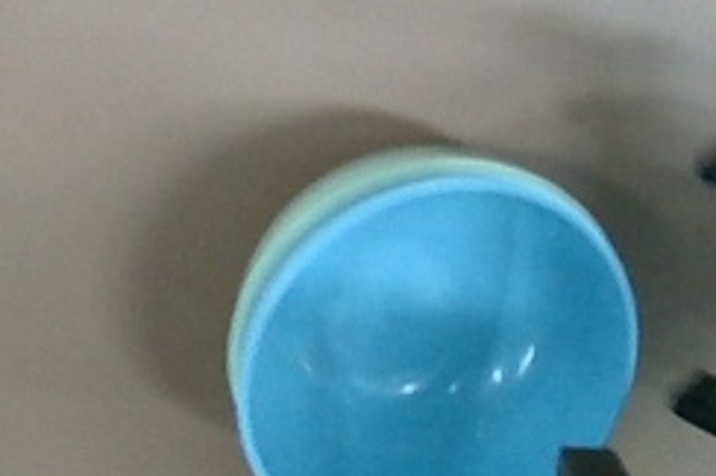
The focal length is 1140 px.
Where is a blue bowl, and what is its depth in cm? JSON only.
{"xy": [438, 312], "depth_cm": 40.7}
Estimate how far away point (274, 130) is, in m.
0.40
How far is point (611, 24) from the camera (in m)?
0.41
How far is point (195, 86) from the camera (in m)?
0.39
